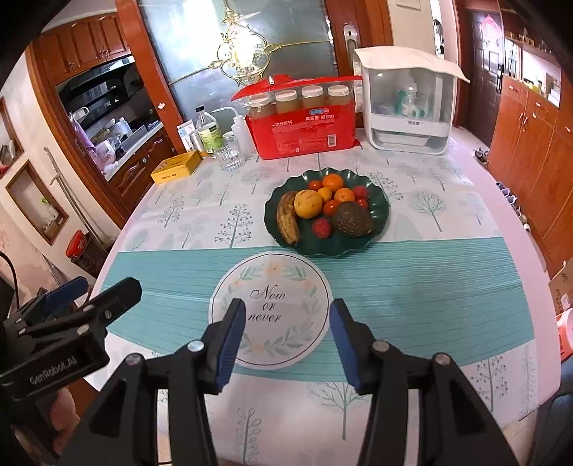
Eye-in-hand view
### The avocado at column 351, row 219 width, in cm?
6.8 centimeters

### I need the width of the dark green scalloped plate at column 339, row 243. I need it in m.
Approximately 0.238 meters.

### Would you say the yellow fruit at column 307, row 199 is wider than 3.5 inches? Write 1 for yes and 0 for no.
0

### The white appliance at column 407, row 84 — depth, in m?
It's 0.374 meters away.

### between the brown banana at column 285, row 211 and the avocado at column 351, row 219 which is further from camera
The brown banana, by depth.

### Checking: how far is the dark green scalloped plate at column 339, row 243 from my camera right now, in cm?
Roughly 36.7 centimeters from the viewpoint.

